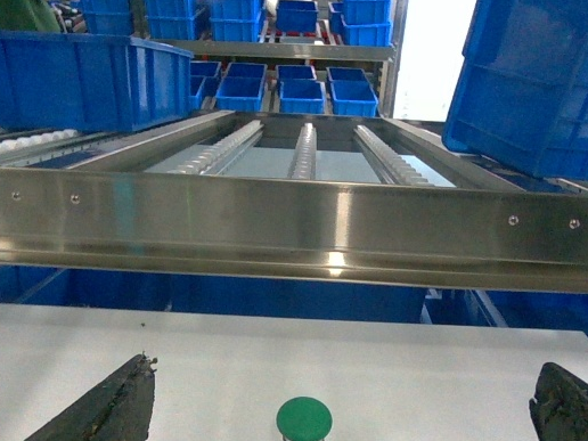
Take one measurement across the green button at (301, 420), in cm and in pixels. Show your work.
True size ≈ 3.8 cm
Edges: (276, 420), (332, 420)
Size in the image = 332 - 276 = 56 px
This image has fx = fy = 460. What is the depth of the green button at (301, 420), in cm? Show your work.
Distance = focal length * true size / size in the image = 460 * 3.8 / 56 = 31.2 cm
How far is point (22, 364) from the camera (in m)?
0.444
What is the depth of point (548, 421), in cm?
9.3
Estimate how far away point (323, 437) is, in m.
0.297
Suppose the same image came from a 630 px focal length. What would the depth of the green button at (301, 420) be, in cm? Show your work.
Distance = focal length * true size / size in the image = 630 * 3.8 / 56 = 42.8 cm
